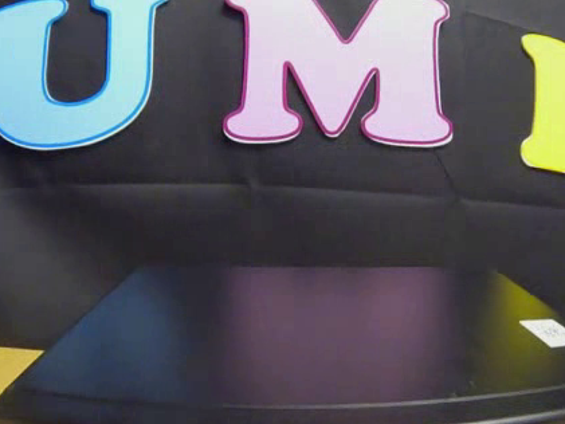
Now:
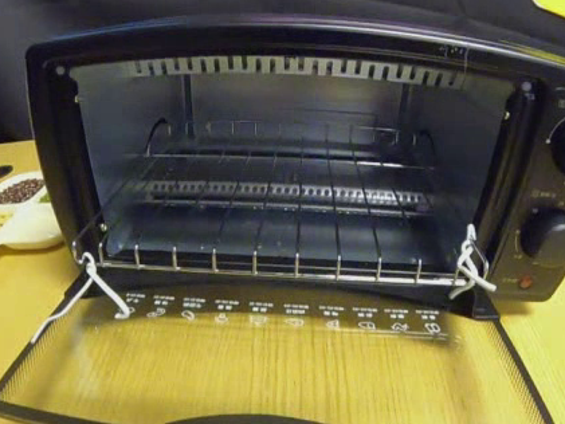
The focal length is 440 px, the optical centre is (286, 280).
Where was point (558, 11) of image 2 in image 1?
[548, 166]
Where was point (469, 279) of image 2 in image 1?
out of view
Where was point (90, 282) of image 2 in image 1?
out of view
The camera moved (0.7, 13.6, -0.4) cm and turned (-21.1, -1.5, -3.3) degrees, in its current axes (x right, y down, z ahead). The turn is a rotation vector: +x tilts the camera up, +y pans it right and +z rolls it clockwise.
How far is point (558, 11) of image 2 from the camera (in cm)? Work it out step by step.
Match in image 1: (548, 166)
Lens distortion: too large to triangulate
Estimated depth: about 54.3 cm
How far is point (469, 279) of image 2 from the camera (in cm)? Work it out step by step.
Match in image 1: out of view, so can't triangulate
Estimated depth: about 26.9 cm
